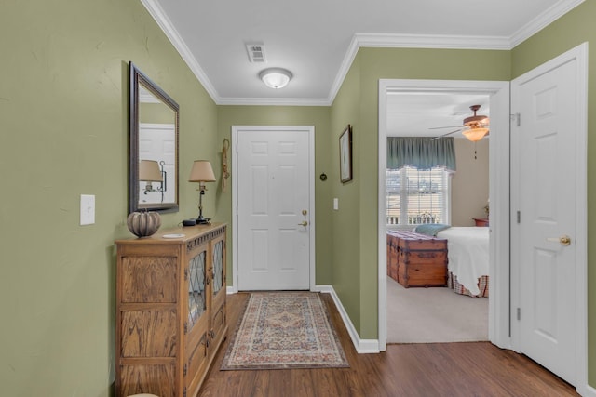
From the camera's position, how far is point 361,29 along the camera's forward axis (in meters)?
2.31

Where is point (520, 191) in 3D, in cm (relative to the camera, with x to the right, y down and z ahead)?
(165, -6, 234)

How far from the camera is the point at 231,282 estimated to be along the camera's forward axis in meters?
3.89

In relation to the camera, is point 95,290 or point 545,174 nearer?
point 95,290

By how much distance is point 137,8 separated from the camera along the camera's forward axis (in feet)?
5.96

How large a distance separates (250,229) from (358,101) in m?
2.13

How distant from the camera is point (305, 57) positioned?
9.07 feet

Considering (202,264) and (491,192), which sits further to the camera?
(491,192)

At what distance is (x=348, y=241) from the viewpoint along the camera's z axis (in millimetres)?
2883

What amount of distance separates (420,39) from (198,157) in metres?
2.16

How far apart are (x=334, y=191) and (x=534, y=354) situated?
2.28m

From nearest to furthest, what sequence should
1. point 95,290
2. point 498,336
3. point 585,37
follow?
1. point 95,290
2. point 585,37
3. point 498,336

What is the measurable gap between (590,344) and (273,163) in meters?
3.17

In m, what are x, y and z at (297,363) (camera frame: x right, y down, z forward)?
(0.00, 1.17, 2.23)

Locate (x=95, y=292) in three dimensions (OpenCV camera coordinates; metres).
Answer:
(-0.92, 0.43, 1.42)

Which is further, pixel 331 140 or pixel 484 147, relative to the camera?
pixel 484 147

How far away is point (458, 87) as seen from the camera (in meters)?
2.44

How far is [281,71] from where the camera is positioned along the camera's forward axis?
3016mm

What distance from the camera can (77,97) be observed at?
1.29 metres

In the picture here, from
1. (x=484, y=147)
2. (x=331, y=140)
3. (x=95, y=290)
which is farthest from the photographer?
(x=484, y=147)

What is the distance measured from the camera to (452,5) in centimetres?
201

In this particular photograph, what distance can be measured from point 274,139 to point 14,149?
3.04 metres

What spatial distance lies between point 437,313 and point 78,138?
3.30 meters
